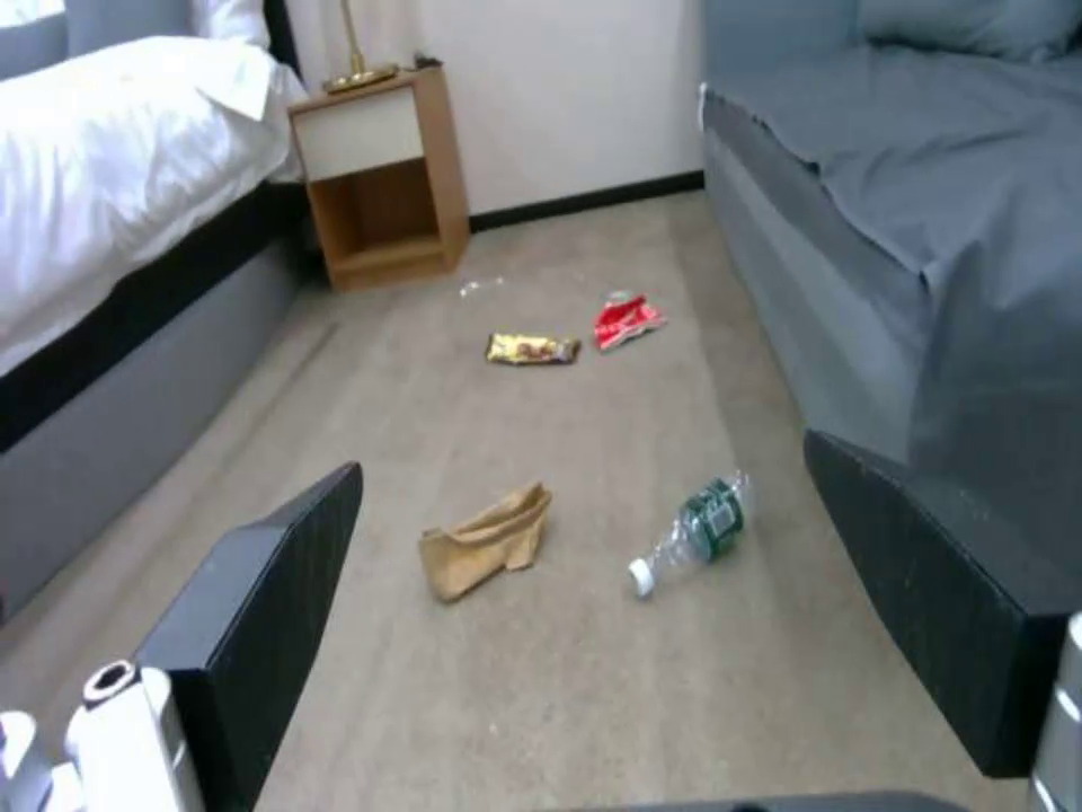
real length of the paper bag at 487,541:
17.2 cm
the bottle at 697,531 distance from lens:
66.9 cm
